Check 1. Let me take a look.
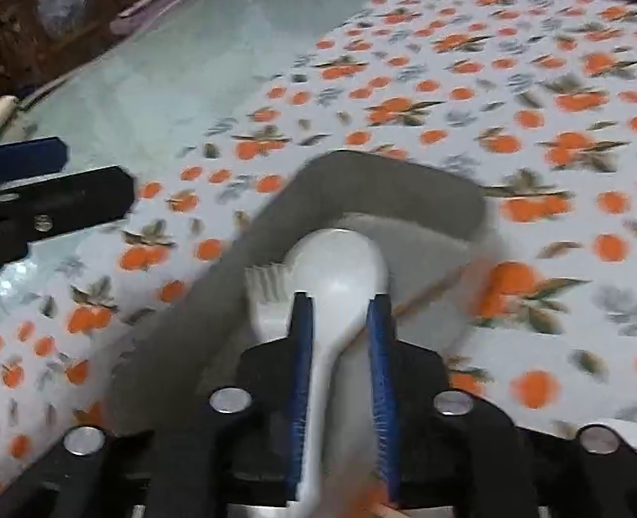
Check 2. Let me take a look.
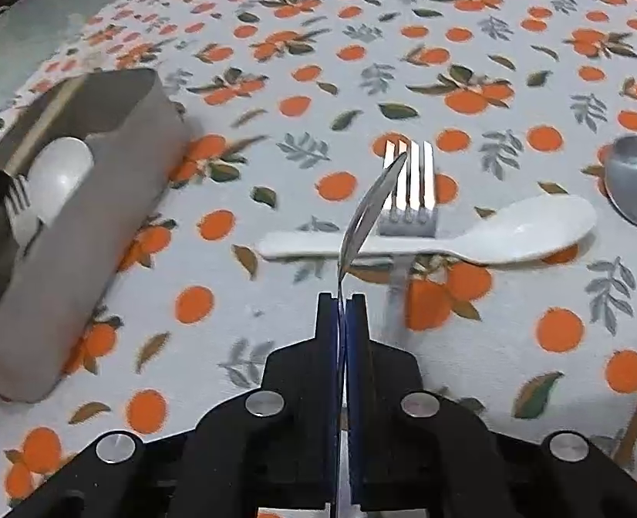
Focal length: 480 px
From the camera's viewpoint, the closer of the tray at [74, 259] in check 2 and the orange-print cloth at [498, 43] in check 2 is the tray.
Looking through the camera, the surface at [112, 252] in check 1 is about 14.7 inches away.
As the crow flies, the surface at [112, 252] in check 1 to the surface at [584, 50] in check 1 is 19.0 inches.
